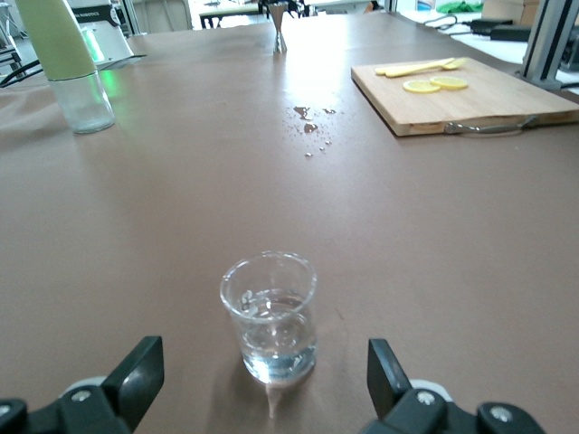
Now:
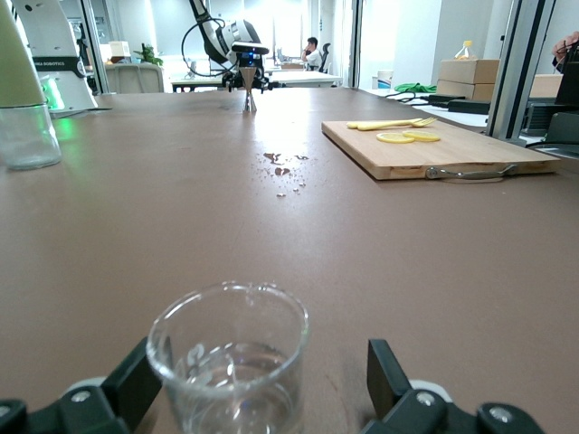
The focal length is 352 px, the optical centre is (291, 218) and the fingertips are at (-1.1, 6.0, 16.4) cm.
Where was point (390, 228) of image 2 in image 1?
[401, 187]
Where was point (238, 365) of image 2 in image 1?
[274, 302]
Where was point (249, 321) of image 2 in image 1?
[280, 275]
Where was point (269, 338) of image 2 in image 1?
[293, 286]
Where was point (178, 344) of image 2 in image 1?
[236, 290]
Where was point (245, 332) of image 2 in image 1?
[278, 282]
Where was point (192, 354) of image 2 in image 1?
[244, 296]
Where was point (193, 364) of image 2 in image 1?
[245, 302]
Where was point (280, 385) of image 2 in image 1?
[301, 314]
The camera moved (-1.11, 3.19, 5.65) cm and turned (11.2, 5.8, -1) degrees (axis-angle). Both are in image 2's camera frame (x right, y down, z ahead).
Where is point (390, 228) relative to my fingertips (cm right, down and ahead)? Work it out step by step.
Match in image 1: (401, 187)
Lens distortion: small
Corrected for the turn = (401, 187) rotated by (-11.2, -5.8, 1) degrees = (363, 258)
Disparity in y = 258 - 228 = 30 px
Pixels from centre = 258 - 218 = 40 px
Depth = (focal length * move down - pixels from centre * move ahead) / disparity = (352 * 3.19 - 40 * 5.65) / 30 = (1122.88 - 226) / 30 = 896.88 / 30 = 29.9 cm
Right of the camera = (x - centre x) * depth / focal length = (390 - 291) * 29.9 / 352 = 8.4 cm
Down from the camera = (y - centre y) * depth / focal length = (228 - 218) * 29.9 / 352 = 0.8 cm
Offset = (right, down, depth) - fingertips = (8.4, 0.8, 29.9) - (-1.1, 6.0, 16.4) = (9.5, -5.2, 13.5) cm
Would closing now pinch that exact spot? no
